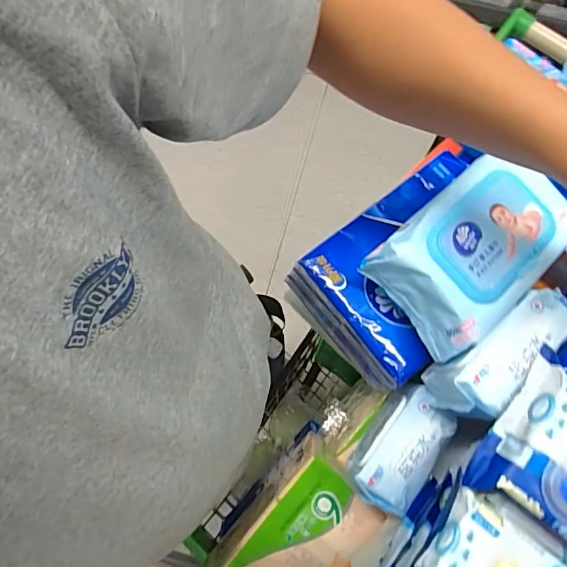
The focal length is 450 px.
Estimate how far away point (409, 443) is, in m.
0.41
